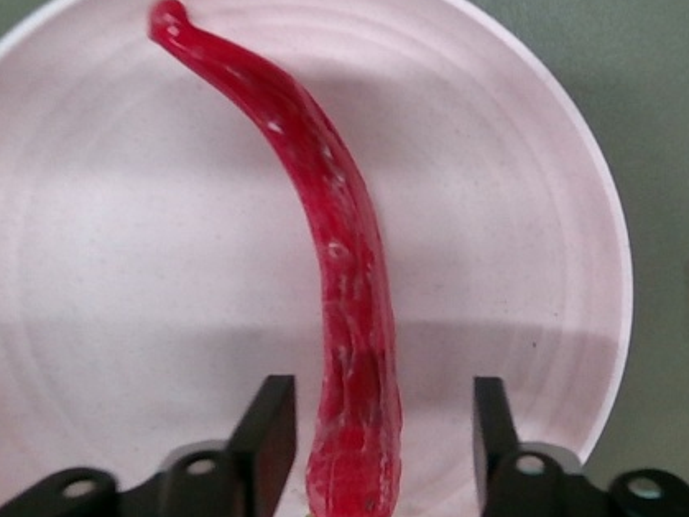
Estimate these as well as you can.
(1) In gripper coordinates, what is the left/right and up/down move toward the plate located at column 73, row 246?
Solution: To center the plate located at column 73, row 246 on the tool axis, the gripper moves 3.6 inches left and 1.5 inches up.
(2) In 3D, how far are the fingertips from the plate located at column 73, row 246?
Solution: The distance from the fingertips to the plate is 4.0 inches.
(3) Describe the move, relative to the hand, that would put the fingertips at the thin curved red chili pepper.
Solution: The TCP reaches the thin curved red chili pepper after a tool-frame translation of 0.3 inches left, 1.4 inches up and 0.3 inches forward.
